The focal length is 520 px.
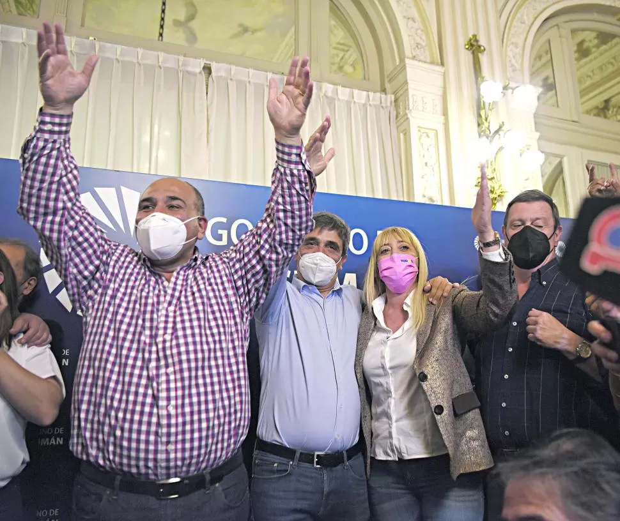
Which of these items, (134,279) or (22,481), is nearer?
(134,279)

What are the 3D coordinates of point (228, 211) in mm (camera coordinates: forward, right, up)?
(2260, -356, 214)

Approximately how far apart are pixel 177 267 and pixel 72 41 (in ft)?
11.2

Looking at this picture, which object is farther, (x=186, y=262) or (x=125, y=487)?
(x=186, y=262)

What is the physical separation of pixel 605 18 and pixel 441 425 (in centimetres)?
639

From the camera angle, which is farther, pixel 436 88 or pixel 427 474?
pixel 436 88

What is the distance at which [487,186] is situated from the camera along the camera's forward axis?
1.62 meters

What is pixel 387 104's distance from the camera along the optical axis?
499cm

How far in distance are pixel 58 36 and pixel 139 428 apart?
1.04 meters

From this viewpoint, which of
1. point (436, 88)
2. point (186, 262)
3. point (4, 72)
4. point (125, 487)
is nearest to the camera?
point (125, 487)

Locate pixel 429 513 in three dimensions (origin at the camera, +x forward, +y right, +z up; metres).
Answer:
(1.60, 0.37, -0.78)

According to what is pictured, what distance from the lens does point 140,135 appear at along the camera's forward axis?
4.17 m

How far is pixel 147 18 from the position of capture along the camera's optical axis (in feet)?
15.0

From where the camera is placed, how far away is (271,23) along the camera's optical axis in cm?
499

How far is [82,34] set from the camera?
4262mm

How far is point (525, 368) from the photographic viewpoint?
1.66 meters

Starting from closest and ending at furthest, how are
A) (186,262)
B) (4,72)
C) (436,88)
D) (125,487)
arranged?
1. (125,487)
2. (186,262)
3. (4,72)
4. (436,88)

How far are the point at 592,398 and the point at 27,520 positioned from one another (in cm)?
194

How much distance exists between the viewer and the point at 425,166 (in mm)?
4723

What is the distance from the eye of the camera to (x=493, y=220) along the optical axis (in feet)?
9.36

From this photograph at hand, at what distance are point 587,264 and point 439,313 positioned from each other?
3.75 ft

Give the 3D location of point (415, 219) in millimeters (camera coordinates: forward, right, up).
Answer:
(2584, 529, 203)

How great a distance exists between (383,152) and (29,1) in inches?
128
